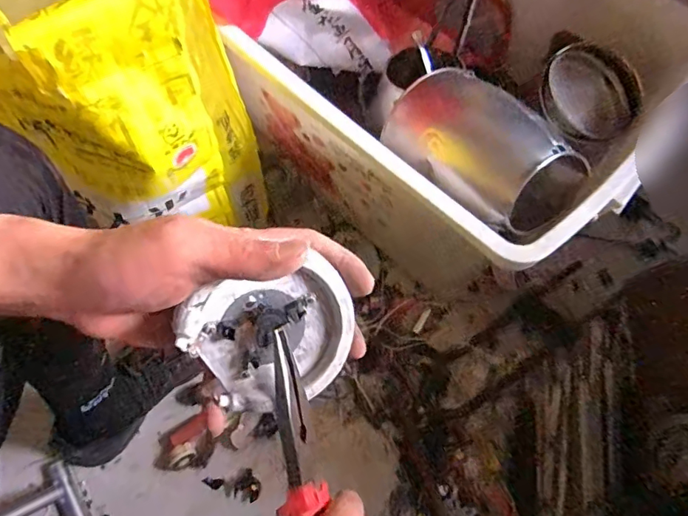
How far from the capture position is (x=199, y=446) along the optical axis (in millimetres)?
669

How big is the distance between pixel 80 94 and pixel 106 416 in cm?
43.3

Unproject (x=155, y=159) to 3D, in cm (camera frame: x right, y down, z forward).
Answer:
(-15.6, -8.1, 39.7)

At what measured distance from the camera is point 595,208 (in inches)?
18.81

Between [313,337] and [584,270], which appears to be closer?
[313,337]

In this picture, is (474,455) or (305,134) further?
(474,455)

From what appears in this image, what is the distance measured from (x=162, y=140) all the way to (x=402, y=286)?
0.444 meters

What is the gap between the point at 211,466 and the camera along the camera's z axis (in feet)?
2.201

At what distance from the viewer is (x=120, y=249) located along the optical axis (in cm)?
22.3

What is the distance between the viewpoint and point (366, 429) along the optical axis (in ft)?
2.292

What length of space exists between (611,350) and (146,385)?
0.663 meters

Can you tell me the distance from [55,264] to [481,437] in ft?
2.052

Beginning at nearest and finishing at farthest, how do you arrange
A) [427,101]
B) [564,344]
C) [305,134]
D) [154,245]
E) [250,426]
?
[154,245], [427,101], [305,134], [250,426], [564,344]

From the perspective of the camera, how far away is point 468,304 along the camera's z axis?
0.762 m

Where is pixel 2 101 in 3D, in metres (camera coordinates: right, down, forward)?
(-0.243, -0.111, 0.338)

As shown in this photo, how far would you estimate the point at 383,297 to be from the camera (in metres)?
0.744

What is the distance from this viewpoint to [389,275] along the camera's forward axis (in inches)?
29.53

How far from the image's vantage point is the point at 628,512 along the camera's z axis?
63.9 centimetres

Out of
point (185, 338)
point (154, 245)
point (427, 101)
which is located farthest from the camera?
point (427, 101)

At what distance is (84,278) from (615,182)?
46.9 cm

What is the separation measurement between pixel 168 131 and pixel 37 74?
0.106 metres

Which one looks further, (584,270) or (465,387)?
(584,270)

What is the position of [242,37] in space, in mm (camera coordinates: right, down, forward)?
(-103, -223, 492)
